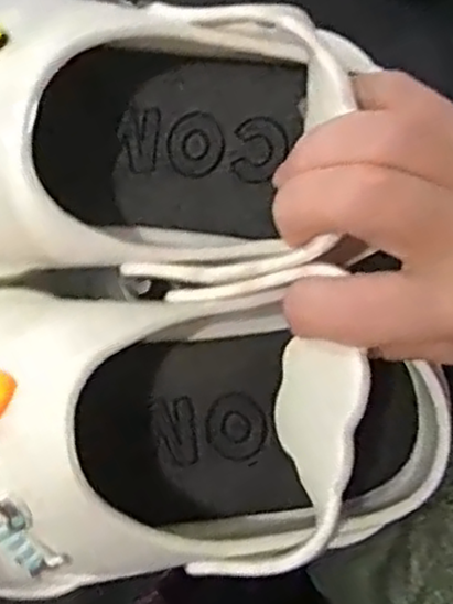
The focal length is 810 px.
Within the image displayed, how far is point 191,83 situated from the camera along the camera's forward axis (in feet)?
0.98

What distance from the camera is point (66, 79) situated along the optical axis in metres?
0.32

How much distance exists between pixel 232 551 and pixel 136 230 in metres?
0.12

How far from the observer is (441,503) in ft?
1.86

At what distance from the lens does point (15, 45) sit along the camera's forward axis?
10.45 inches

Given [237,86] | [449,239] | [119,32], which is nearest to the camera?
[449,239]

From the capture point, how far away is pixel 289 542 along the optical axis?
0.27 metres

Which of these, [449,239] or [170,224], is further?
[170,224]

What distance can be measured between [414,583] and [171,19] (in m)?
0.43

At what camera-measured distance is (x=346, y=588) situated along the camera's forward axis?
690 millimetres

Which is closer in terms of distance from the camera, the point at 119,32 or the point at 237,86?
the point at 119,32

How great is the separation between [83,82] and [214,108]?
0.06 meters

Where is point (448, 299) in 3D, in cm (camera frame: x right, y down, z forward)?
(6.3, -0.1, 24.1)

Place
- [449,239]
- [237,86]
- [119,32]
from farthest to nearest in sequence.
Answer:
[237,86] > [119,32] > [449,239]

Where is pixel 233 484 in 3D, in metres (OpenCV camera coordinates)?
(0.002, 0.067, 0.300)

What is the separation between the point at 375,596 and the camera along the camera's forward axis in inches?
26.83

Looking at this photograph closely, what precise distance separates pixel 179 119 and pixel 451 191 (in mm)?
109

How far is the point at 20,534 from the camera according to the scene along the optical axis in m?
0.26

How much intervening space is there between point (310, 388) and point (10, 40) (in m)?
0.15

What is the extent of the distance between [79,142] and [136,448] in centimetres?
12.6

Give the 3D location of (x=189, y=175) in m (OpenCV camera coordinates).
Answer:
(-0.014, -0.048, 0.305)

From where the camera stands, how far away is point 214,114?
0.30 meters
